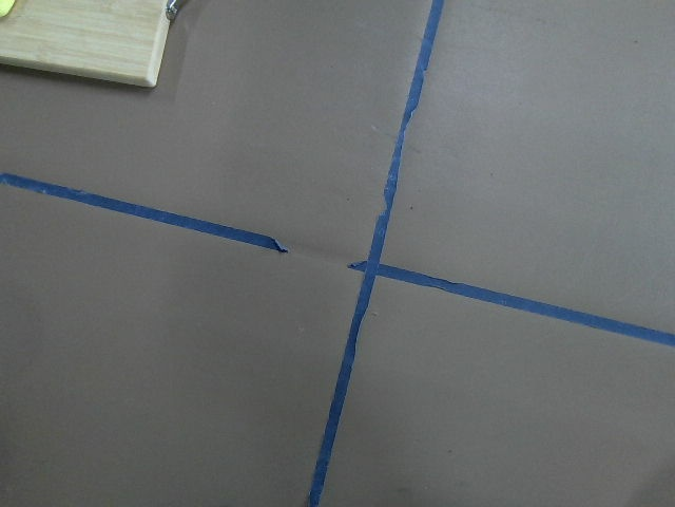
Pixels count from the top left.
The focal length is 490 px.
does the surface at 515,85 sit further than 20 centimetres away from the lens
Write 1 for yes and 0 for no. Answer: 1
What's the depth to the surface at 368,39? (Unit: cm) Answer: 42.8
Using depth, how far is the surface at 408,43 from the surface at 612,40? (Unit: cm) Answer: 17.5
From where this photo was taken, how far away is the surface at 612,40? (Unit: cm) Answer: 42.0
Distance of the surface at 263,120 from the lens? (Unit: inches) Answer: 16.8
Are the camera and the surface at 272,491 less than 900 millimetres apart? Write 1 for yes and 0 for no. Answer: 1
